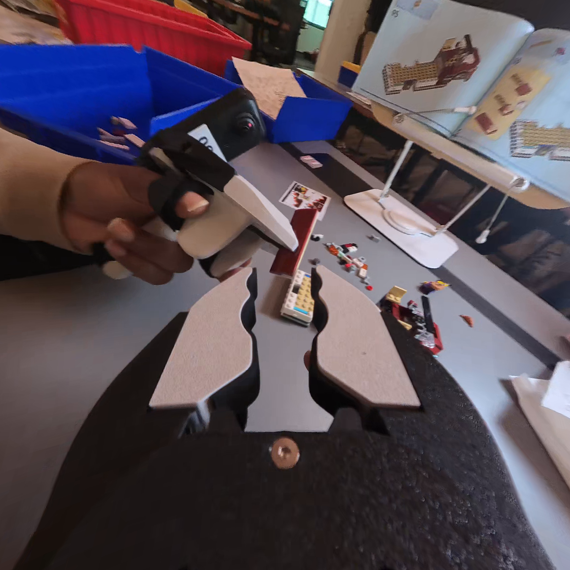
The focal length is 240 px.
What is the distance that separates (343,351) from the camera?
7.7cm

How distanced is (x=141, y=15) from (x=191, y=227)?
2.262 feet

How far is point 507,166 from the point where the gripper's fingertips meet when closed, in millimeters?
380

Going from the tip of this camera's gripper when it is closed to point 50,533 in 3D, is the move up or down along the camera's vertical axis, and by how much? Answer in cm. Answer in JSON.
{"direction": "down", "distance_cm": 5.2}

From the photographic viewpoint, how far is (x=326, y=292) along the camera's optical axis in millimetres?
105

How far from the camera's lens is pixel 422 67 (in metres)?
0.35

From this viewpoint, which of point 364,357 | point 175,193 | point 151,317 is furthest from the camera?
point 151,317

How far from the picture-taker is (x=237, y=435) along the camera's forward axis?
0.05 metres

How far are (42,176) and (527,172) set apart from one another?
519 millimetres

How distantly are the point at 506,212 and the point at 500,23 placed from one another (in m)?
1.73

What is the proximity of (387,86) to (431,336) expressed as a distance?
38.9cm

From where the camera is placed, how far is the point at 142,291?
0.802 ft

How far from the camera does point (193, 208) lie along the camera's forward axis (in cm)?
14.3

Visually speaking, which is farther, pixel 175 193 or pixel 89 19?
pixel 89 19

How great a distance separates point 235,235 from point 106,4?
27.38 inches

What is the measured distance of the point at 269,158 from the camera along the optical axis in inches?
20.82

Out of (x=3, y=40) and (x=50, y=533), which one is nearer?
(x=50, y=533)

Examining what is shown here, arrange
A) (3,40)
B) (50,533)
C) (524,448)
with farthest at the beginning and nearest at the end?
(3,40) > (524,448) > (50,533)

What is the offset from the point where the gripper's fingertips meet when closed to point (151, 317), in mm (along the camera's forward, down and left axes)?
(84, 40, 127)

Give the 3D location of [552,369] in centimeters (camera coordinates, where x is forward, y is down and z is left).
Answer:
(34.3, 12.1, -38.4)

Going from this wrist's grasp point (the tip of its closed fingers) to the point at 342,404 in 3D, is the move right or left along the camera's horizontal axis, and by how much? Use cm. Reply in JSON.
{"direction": "right", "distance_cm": 1.7}

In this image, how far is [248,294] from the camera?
0.339ft

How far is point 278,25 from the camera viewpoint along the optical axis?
256.8 cm

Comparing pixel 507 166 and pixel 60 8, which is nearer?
pixel 507 166

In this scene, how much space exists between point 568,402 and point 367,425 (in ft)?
1.15

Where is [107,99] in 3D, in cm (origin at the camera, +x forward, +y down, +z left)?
(41.6, -32.3, 30.9)

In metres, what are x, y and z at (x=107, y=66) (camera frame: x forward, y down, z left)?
(0.399, -0.364, 0.297)
